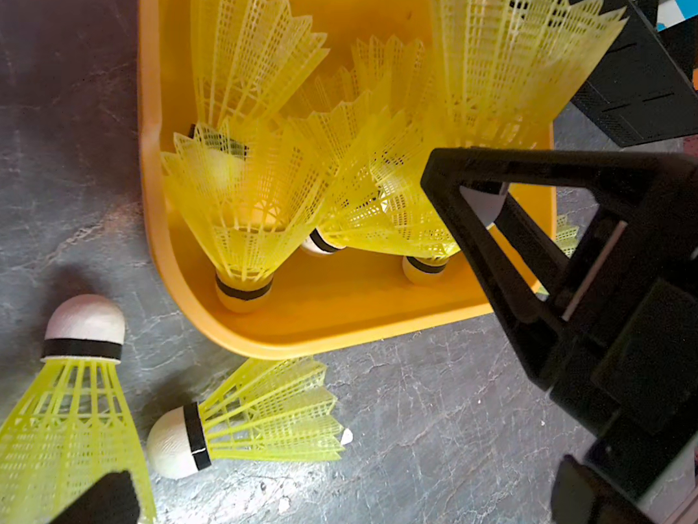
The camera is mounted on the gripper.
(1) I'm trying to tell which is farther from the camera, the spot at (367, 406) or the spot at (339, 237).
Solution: The spot at (367, 406)
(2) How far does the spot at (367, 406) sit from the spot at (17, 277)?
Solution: 191 millimeters
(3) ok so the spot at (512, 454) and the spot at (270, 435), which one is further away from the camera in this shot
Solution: The spot at (512, 454)
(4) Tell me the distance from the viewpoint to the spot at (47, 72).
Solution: 172 millimeters
